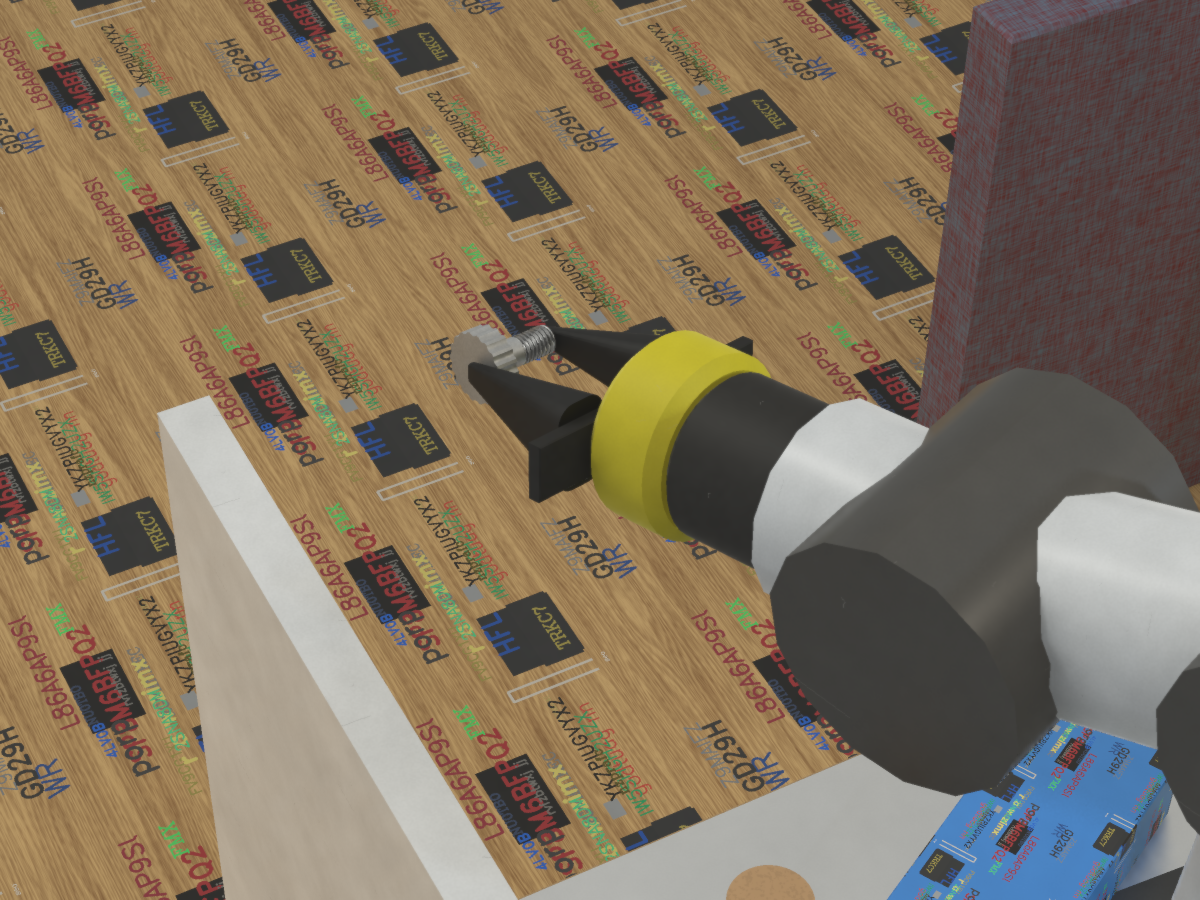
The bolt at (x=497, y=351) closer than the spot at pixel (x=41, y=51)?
yes
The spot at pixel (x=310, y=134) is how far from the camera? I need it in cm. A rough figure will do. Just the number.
312
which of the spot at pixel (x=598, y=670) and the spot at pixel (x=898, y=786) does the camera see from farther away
spot at pixel (x=598, y=670)
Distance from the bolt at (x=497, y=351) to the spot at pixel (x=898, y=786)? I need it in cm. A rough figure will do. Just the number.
42
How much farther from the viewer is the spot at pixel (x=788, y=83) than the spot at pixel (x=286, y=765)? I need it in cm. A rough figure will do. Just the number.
222
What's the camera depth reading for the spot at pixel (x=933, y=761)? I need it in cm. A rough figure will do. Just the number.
89
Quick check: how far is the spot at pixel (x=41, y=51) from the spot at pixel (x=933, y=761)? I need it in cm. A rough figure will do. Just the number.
252
